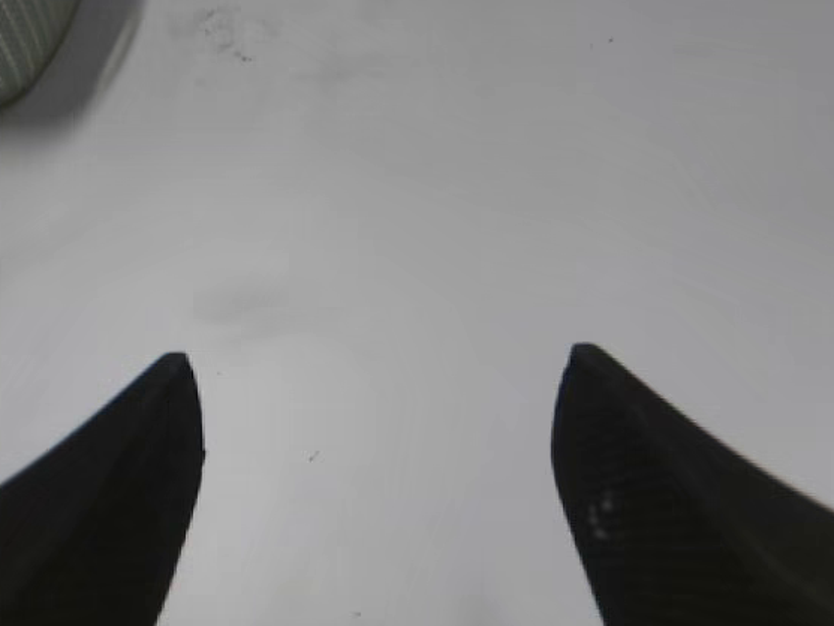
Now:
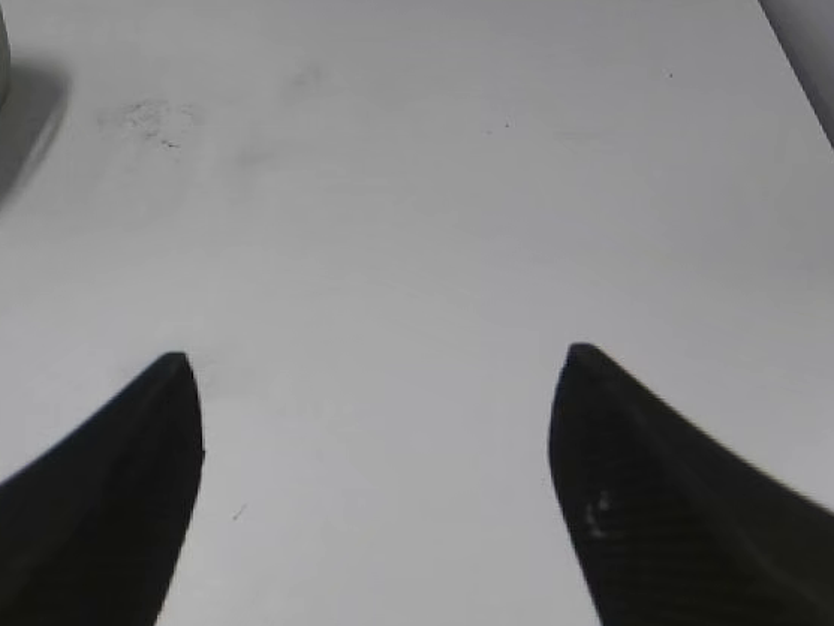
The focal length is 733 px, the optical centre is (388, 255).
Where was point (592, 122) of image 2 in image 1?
[710, 39]
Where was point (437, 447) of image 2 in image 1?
[517, 399]
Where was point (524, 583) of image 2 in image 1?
hidden
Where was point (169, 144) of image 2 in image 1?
[245, 57]
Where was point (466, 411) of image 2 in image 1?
[549, 362]
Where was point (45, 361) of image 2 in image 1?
[122, 286]
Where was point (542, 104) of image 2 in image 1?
[654, 17]
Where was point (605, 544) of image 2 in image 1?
on the gripper
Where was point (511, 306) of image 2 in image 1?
[604, 250]
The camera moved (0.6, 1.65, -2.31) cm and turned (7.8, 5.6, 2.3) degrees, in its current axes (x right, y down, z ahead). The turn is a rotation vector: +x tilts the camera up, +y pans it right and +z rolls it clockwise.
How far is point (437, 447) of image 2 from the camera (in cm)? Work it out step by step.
Same point in image 1: (517, 399)
Lens distortion: small
Without the rotation = (517, 399) rotated by (-7.8, -5.6, -2.3) degrees = (455, 500)
Parallax in y = 500 - 447 = 53 px
Pixels from centre = 500 - 255 = 245 px
Depth = (focal length * move down - pixels from centre * move ahead) / parallax = (733 * 1.65 - 245 * (-2.31)) / 53 = (1209.45 - (-565.95)) / 53 = 1775.4 / 53 = 33.5 cm
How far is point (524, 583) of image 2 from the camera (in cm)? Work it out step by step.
Same point in image 1: hidden, so can't triangulate
Depth by eye ≈ 29.6 cm
